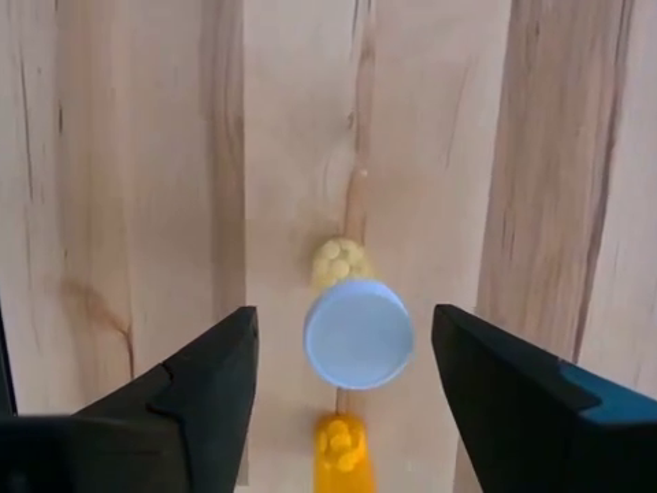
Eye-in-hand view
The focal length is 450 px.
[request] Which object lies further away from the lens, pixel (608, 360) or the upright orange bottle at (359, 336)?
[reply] pixel (608, 360)
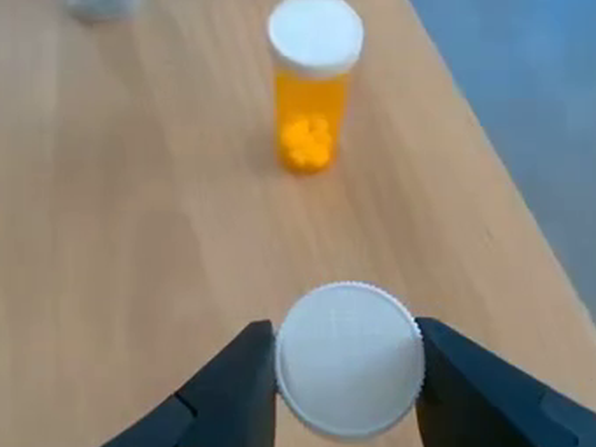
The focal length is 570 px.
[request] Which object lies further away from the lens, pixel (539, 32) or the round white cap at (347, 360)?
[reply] pixel (539, 32)
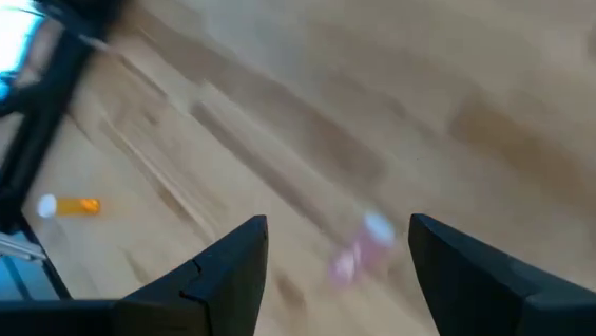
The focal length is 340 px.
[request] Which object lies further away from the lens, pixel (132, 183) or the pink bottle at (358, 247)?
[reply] pixel (132, 183)
